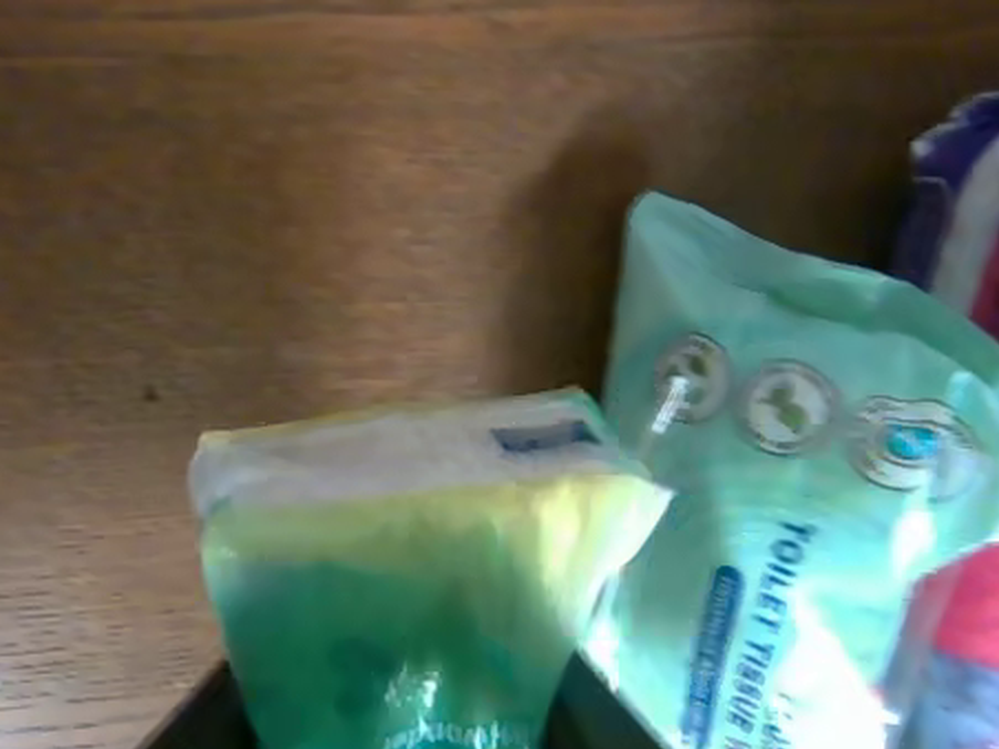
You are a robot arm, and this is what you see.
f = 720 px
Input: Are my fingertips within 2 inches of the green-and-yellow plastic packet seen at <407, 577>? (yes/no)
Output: Yes.
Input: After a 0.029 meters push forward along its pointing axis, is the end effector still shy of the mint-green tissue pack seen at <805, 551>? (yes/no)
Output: No.
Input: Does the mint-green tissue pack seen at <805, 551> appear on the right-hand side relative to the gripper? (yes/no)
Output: Yes.
